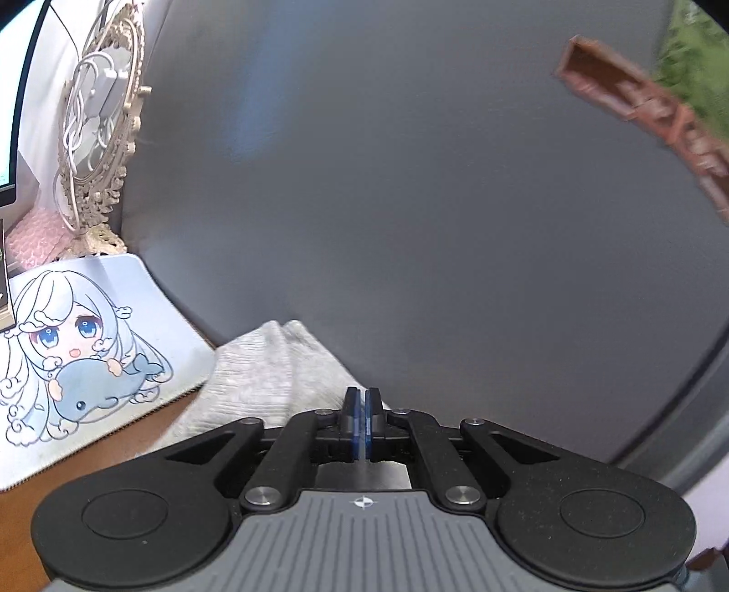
### Now find how far pixel column 115, row 322 is from pixel column 189, row 398. (in cm) Round it. Leave out the unit.
10

### Pixel column 103, row 206 vs pixel column 504, row 106: how much deeper into the scene is the first? (in cm) Round it. Leave out the unit.
10

### Find how much deeper pixel column 396, row 214 is than pixel column 410, row 500 in this image. (in cm) Round it. Leave out the unit.
10

### How much is the distance from pixel column 396, row 214 to pixel column 186, row 196? (in cm) Round it. Leave out the unit.
17

### Find the real distance, not the image one, between pixel column 410, row 500 and pixel column 103, row 206. (in cm) Round it. Leave out the unit.
30

### Give the depth of pixel column 186, row 196 relative to the camera. (in cm) Round it. Leave out the unit.
22

